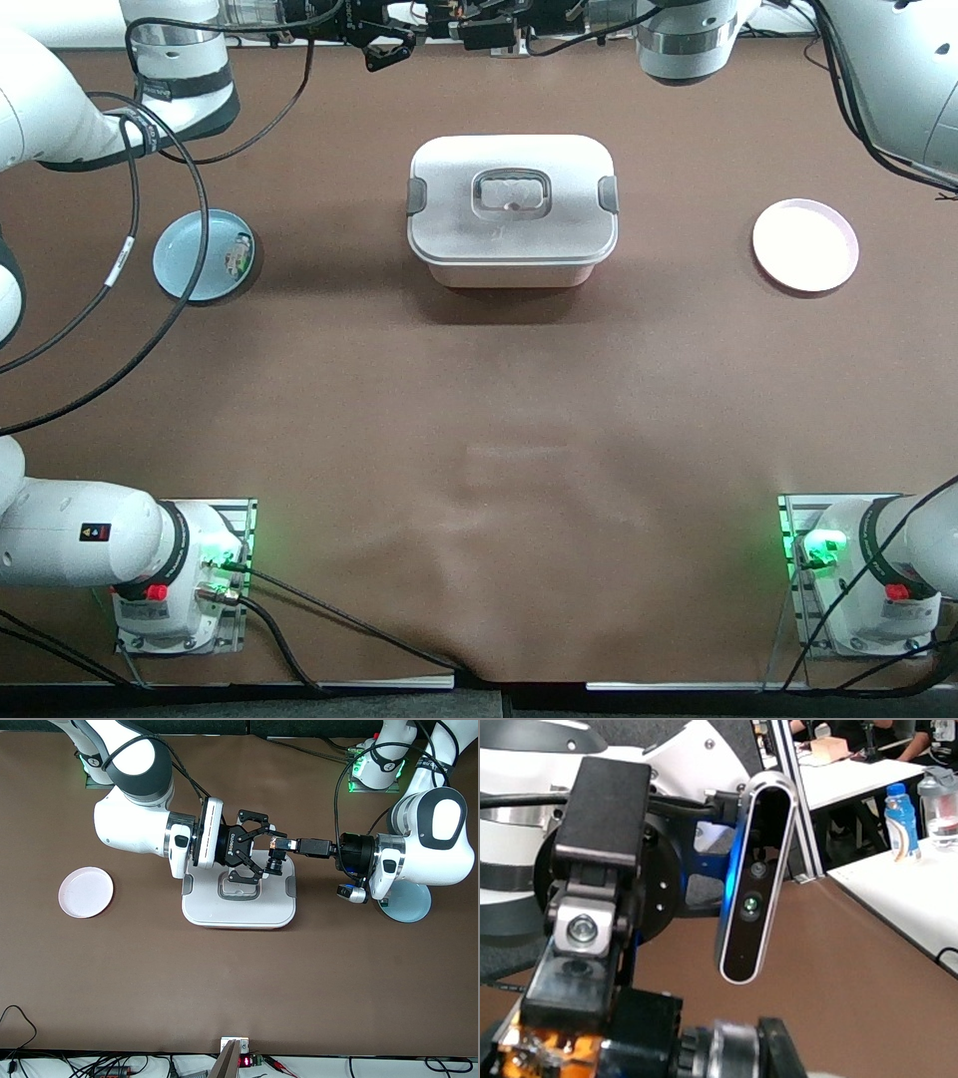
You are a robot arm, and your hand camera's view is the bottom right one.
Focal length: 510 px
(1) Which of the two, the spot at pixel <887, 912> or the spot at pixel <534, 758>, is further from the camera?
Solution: spot at pixel <887, 912>
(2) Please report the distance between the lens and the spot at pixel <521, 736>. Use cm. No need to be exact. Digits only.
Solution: 31
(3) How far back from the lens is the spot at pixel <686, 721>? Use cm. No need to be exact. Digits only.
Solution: 126
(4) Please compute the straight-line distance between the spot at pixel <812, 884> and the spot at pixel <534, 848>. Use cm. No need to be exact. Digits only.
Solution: 108
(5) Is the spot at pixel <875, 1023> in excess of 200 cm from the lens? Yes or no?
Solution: no
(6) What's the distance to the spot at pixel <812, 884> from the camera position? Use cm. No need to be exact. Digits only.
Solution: 134
